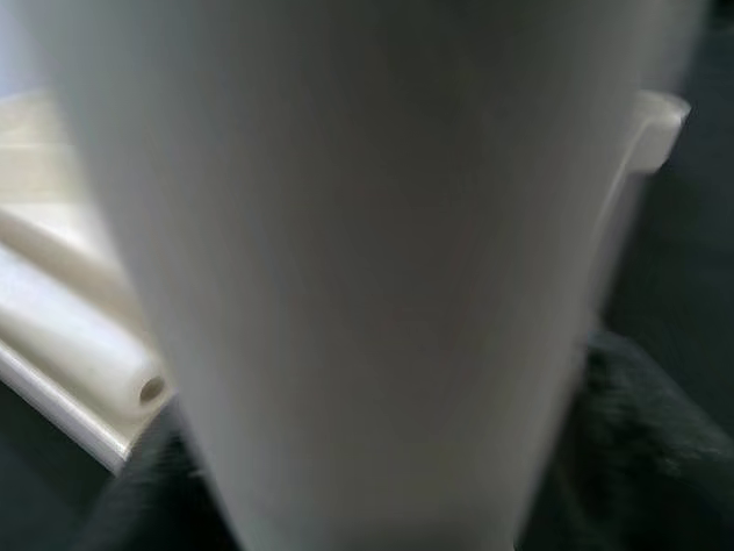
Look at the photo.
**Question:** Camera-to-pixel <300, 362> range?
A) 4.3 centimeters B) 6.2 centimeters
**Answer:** B

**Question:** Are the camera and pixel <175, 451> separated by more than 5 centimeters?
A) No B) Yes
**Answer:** B

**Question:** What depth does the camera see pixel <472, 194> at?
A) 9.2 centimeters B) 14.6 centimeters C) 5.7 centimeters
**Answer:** C

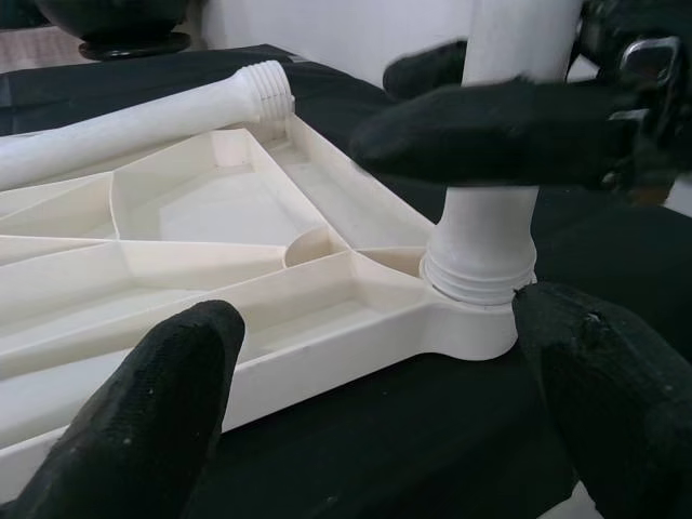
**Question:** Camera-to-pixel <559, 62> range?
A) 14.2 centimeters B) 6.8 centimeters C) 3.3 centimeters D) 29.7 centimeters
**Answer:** A

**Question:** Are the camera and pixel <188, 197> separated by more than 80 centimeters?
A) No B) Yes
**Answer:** A

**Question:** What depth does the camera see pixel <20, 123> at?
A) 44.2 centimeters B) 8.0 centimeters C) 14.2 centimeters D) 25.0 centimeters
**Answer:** A

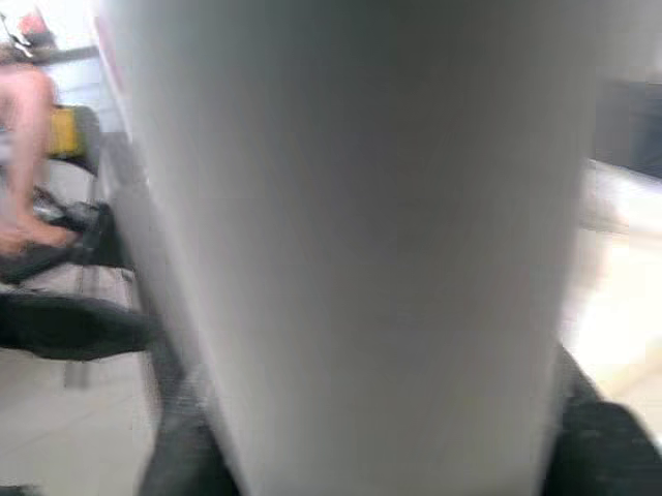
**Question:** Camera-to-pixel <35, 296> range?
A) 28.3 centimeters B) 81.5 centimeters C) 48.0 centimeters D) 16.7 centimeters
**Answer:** D

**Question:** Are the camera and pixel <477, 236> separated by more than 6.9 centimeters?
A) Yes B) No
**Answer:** B

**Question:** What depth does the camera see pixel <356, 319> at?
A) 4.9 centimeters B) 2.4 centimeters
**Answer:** A

